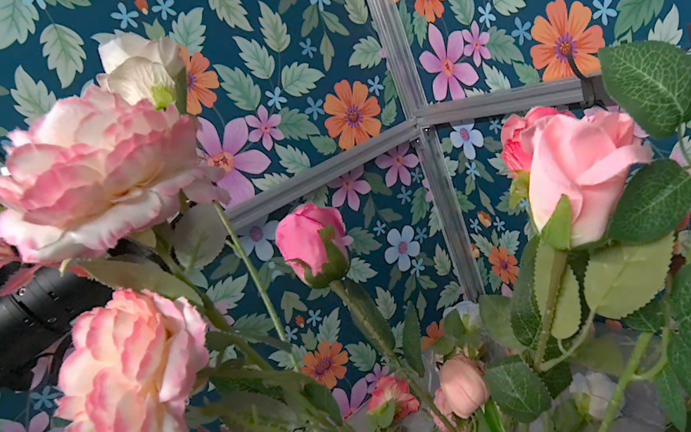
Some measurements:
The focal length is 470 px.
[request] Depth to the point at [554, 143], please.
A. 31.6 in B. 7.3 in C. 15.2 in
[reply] B.
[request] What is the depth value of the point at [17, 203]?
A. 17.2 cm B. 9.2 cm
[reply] A.
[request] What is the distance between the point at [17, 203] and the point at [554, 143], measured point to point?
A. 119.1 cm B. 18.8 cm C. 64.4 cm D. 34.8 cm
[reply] B.
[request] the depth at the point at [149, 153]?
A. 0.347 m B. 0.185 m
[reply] B.
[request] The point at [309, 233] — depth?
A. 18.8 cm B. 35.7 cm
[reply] B.
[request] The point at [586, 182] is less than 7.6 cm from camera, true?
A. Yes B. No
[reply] B.
